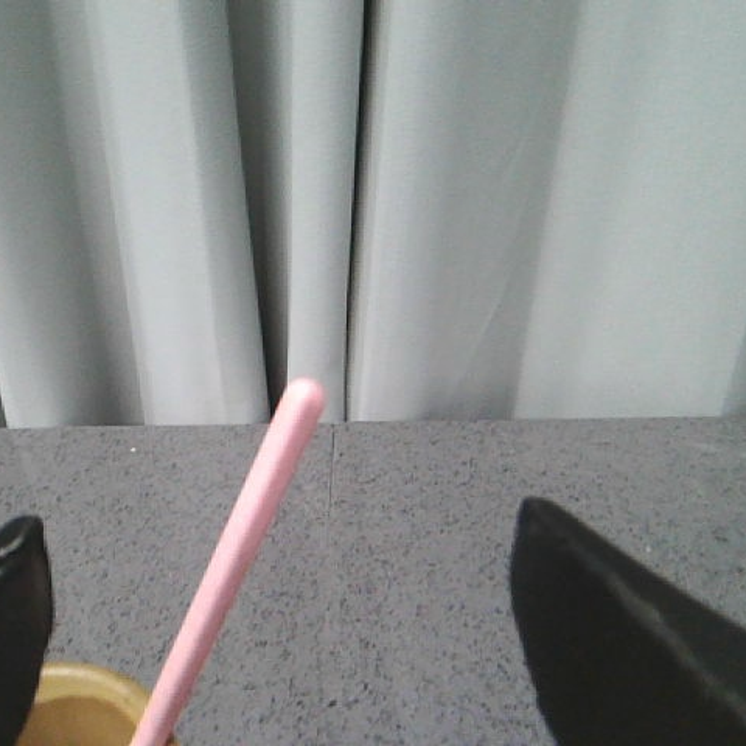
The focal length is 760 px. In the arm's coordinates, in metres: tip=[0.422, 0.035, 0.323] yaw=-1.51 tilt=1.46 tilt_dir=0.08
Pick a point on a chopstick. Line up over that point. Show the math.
Chopstick: pixel (233, 577)
Where the gripper would land: below the picture
Offset right in the picture ≈ -0.017 m
Offset up in the picture ≈ 0.036 m
Picture right, in the arm's axes = (cos(yaw), sin(yaw)) = (cos(-1.51), sin(-1.51)) = (0.061, -0.998)
Picture up, in the arm's axes = (-sin(yaw), cos(yaw)) = (0.998, 0.061)
Move = offset right × picture right + offset up × picture up = -0.017 × (0.061, -0.998) + 0.036 × (0.998, 0.061) = (0.035, 0.019) m
Goal = tip + move = (0.422, 0.035) + (0.035, 0.019) = (0.457, 0.054) m
Distance to move = √(0.035² + 0.019²) = 0.040 m
Lined up before the move (within 0.02 m)? 0.040 ≥ 0.02, so no
